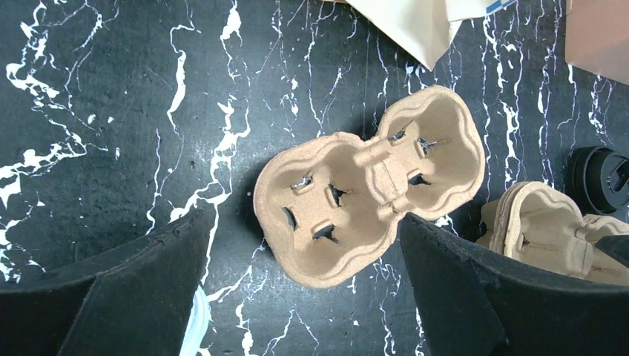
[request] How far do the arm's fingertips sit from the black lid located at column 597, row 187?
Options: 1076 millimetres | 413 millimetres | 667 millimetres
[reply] 413 millimetres
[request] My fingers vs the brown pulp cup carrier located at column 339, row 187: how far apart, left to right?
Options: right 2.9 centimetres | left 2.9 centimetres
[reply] right 2.9 centimetres
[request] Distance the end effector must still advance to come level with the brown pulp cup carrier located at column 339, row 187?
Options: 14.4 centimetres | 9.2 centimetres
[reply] 9.2 centimetres
